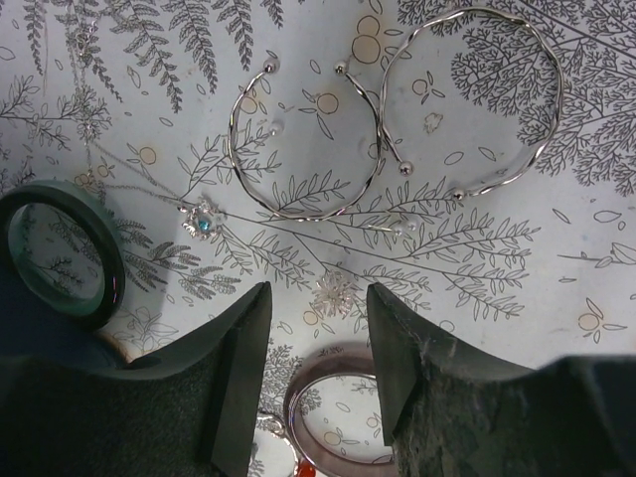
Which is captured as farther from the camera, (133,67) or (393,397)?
(133,67)

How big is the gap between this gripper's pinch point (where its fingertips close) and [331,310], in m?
0.036

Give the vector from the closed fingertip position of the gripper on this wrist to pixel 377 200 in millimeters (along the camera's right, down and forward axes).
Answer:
(24, -36, 12)

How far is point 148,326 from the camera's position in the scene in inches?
8.34

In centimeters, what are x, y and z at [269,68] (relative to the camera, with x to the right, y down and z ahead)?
(-2.0, -6.8, 15.1)

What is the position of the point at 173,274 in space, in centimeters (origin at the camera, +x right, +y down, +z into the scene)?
(-7.5, 1.6, 19.7)

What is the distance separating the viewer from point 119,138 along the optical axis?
180 mm

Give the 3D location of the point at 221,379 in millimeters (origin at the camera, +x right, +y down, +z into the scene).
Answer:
(-20, 27, 76)

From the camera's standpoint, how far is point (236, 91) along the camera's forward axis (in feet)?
0.527

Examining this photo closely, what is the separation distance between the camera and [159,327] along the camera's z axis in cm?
21.0

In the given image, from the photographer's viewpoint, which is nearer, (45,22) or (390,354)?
(390,354)

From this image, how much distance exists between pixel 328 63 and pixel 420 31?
1.39 inches

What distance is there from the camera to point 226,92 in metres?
0.162

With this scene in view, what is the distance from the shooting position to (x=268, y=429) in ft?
0.700

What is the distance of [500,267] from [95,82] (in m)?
0.194

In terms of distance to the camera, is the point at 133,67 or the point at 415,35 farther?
the point at 133,67

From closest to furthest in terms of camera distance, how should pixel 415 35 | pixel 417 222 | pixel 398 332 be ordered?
pixel 398 332 → pixel 415 35 → pixel 417 222

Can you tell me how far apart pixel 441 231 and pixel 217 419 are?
0.116 metres

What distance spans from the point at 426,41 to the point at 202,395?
0.446 ft

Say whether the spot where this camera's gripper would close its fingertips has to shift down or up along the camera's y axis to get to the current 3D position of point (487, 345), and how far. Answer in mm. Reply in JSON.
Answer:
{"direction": "down", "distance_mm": 26}

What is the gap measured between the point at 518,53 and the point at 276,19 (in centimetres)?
8.9

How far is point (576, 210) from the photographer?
14.4 centimetres

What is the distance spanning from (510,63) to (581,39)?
22mm

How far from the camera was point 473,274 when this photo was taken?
0.528 ft

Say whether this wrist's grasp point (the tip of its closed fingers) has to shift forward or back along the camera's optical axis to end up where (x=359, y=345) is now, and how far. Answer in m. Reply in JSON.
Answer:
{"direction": "forward", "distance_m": 0.034}

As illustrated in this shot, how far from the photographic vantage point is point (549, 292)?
0.156 metres

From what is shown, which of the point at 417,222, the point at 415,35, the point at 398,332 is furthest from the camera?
the point at 417,222
